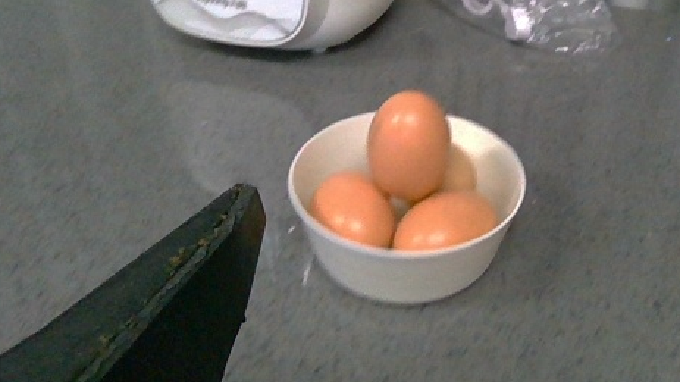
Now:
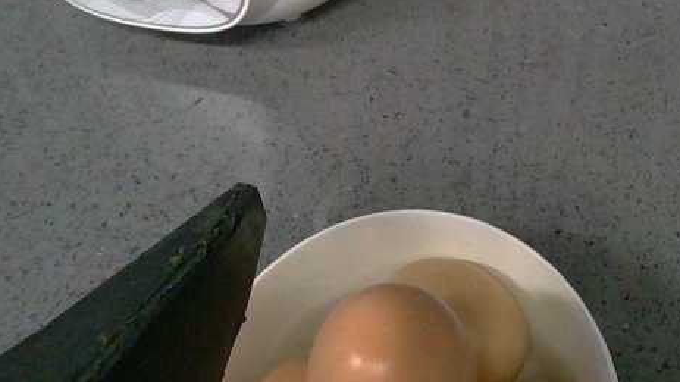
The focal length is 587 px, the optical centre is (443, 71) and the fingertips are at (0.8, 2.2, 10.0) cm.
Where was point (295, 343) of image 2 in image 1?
[336, 172]
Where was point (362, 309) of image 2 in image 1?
[400, 98]
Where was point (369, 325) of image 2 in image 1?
[404, 102]
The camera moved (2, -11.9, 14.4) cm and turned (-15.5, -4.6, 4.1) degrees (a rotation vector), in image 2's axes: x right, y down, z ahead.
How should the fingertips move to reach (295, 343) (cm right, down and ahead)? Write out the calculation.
Same point in image 1: (336, 172)
Lens distortion: small
Without the rotation = (336, 172) rotated by (15.5, 4.6, -4.1) degrees = (387, 17)
Parallax in y = 17 - 343 = -326 px
Pixels from centre = 17 - 71 = -54 px
Depth = (focal length * move down - pixels from centre * move ahead) / parallax = (587 * (-11.9) - (-54) * 14.4) / (-326) = (-6985.3 - (-777.6)) / (-326) = -6207.7 / (-326) = 19.0 cm
Right of the camera = (x - centre x) * depth / focal length = (295 - 443) * 19.0 / 587 = -4.8 cm
Down from the camera = (y - centre y) * depth / focal length = (343 - 71) * 19.0 / 587 = 8.8 cm
Offset = (right, down, depth) - fingertips = (-4.8, 8.8, 19.0) - (0.8, 2.2, 10.0) = (-5.6, 6.6, 9.0) cm
Between the fingers? no
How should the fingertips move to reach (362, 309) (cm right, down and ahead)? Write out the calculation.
Same point in image 1: (400, 98)
Lens distortion: small
Without the rotation = (400, 98) rotated by (15.5, 4.6, -4.1) degrees = (443, -61)
Parallax in y = -61 - 309 = -370 px
Pixels from centre = -61 - 71 = -132 px
Depth = (focal length * move down - pixels from centre * move ahead) / parallax = (587 * (-11.9) - (-132) * 14.4) / (-370) = (-6985.3 - (-1900.8)) / (-370) = -5084.5 / (-370) = 13.7 cm
Right of the camera = (x - centre x) * depth / focal length = (362 - 443) * 13.7 / 587 = -1.9 cm
Down from the camera = (y - centre y) * depth / focal length = (309 - 71) * 13.7 / 587 = 5.6 cm
Offset = (right, down, depth) - fingertips = (-1.9, 5.6, 13.7) - (0.8, 2.2, 10.0) = (-2.7, 3.4, 3.7) cm
Between the fingers? no
